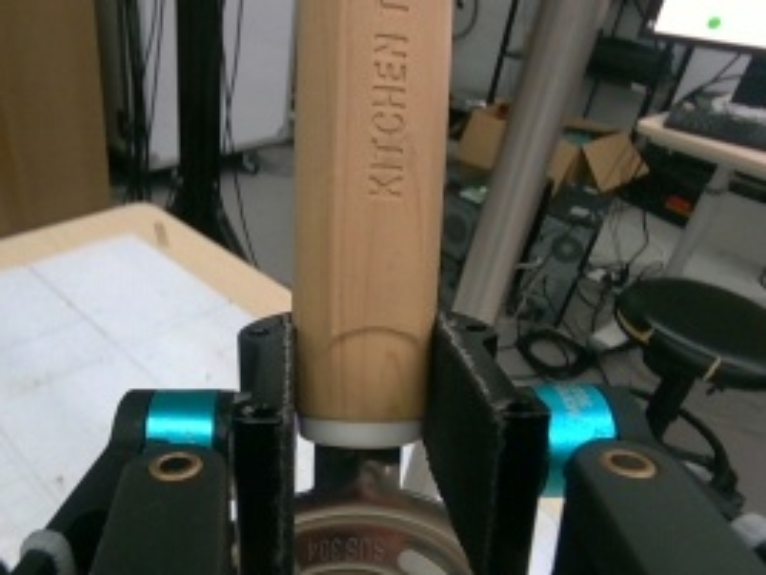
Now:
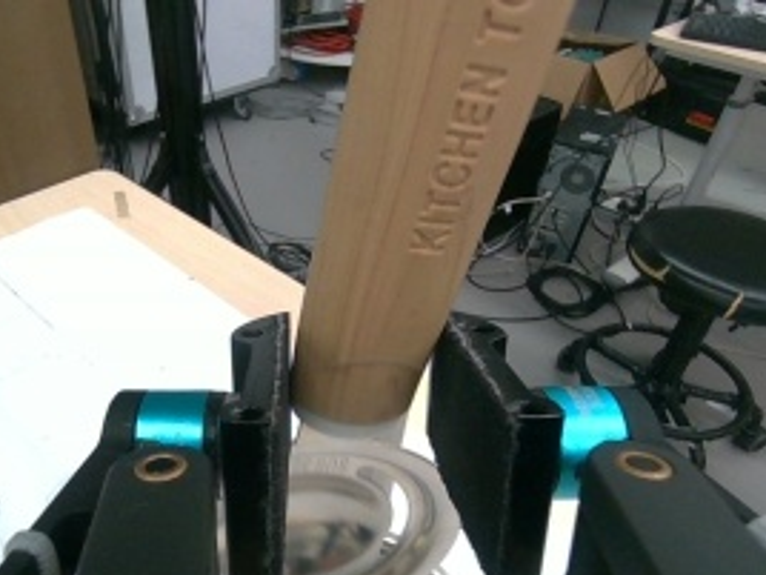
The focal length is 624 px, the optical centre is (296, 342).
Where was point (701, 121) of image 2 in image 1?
[679, 206]
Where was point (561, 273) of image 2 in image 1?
[549, 336]
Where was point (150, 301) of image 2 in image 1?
[194, 319]
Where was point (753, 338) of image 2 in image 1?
[728, 409]
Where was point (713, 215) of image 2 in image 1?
[693, 287]
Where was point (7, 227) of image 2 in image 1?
[57, 246]
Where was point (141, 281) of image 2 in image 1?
[185, 301]
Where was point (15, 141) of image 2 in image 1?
[34, 177]
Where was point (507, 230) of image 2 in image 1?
hidden
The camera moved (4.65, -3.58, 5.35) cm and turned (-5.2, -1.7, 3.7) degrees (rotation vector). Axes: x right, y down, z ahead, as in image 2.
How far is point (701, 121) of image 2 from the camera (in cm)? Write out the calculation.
Match in image 1: (679, 206)
Lens distortion: small
Corrected for the turn = (679, 206) rotated by (5.2, 1.7, -3.7) degrees = (704, 116)
Parallax in y = 116 − 121 = -5 px, too small to triangulate
Depth by eye ≈ 236.4 cm
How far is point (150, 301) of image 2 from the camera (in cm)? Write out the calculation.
Match in image 1: (194, 319)
Lens distortion: small
Corrected for the turn = (194, 319) rotated by (5.2, 1.7, -3.7) degrees = (209, 268)
Parallax in x = 209 − 150 = 59 px
Pixels from centre = 209 − 296 = -87 px
Depth = (focal length × move right − pixels from centre × move ahead) / parallax = (624 × 4.65 − (-87) × 5.35) / 59 = (2901.6 − (-465.45)) / 59 = 3367.05 / 59 = 57.1 cm
